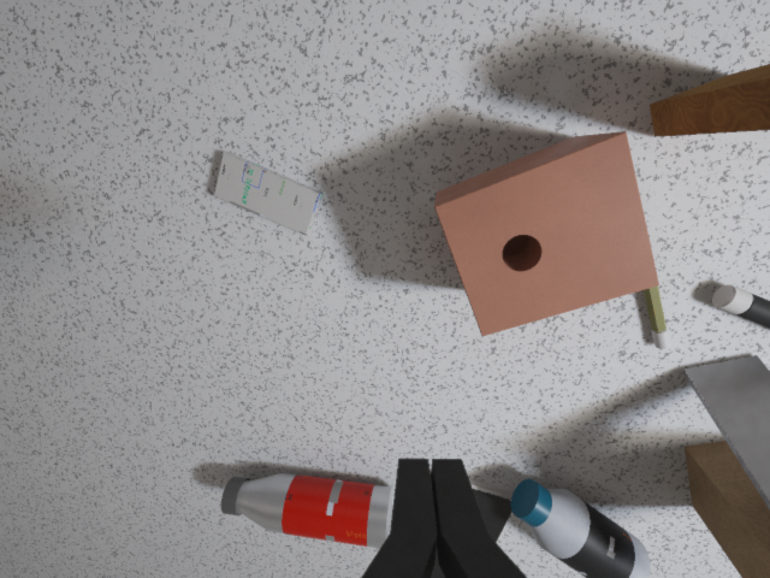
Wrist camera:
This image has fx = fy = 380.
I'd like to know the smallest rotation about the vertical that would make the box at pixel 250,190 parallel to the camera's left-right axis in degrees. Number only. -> 22
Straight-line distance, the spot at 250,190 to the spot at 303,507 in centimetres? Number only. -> 25.3
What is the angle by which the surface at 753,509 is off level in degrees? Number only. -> 90
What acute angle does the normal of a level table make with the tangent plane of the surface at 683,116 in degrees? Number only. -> 0
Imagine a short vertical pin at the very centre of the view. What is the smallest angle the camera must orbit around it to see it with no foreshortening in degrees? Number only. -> 68
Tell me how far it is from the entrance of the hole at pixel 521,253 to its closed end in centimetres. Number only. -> 3.1
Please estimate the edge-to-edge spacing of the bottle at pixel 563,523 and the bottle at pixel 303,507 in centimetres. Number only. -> 9.7
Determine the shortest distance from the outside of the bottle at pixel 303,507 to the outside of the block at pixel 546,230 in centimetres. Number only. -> 18.5
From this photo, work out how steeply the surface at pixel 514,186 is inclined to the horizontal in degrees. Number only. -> 0
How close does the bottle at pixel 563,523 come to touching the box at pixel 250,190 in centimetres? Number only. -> 25.4
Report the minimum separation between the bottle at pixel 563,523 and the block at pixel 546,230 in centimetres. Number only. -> 15.8
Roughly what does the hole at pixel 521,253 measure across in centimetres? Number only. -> 1.9
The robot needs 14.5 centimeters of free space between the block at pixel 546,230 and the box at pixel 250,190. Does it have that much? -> Nope
